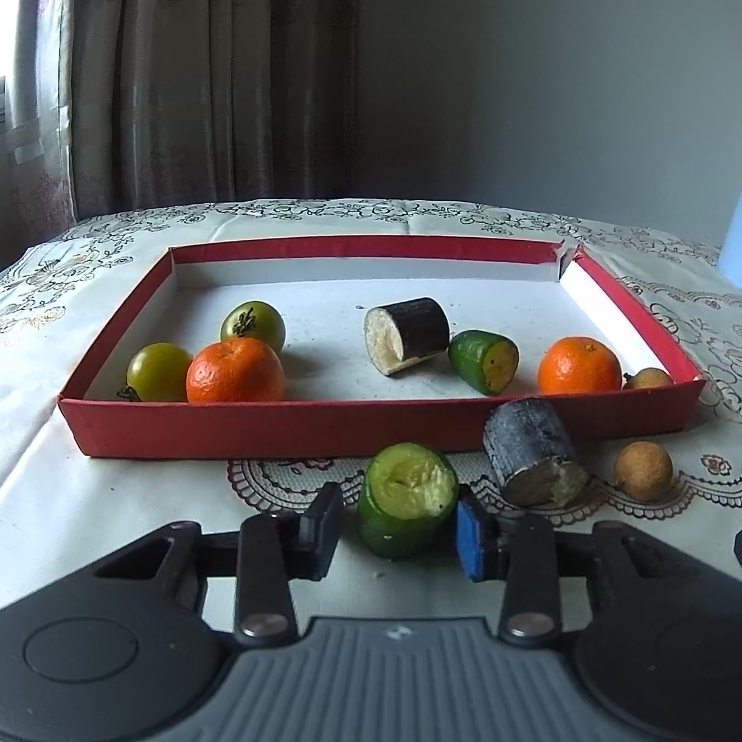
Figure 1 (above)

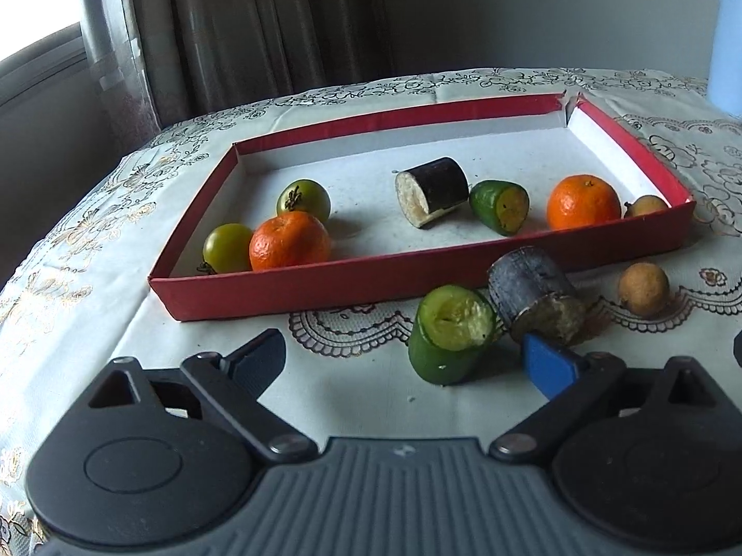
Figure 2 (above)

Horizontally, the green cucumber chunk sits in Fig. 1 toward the right.
